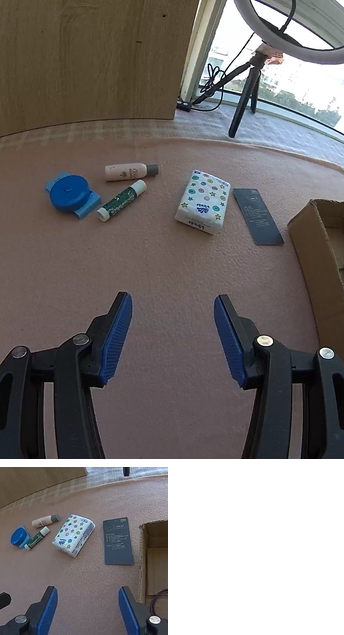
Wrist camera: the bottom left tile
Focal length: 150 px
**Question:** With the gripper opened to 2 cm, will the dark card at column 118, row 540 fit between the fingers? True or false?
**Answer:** false

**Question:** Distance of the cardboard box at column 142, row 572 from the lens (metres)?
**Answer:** 0.177 m

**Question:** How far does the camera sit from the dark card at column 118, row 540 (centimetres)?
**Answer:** 27.5 cm

